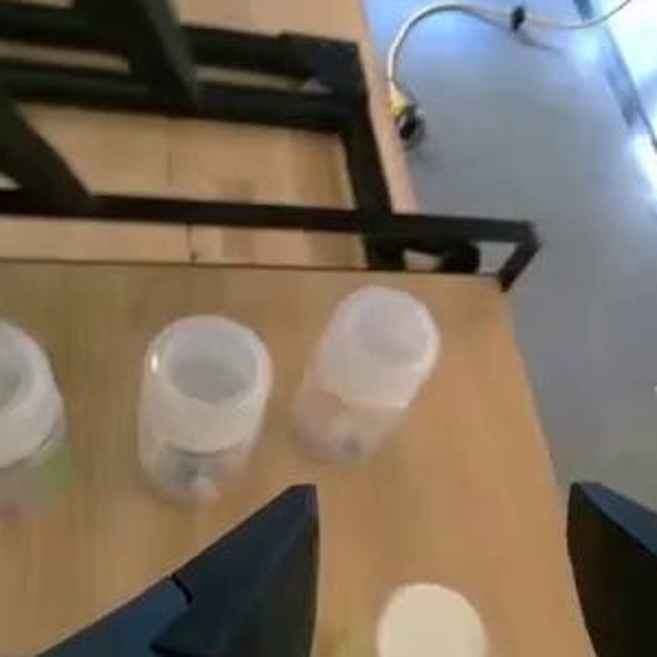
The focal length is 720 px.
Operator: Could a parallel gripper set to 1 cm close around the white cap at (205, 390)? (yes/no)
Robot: no
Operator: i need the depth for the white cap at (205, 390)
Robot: around 18.6 cm
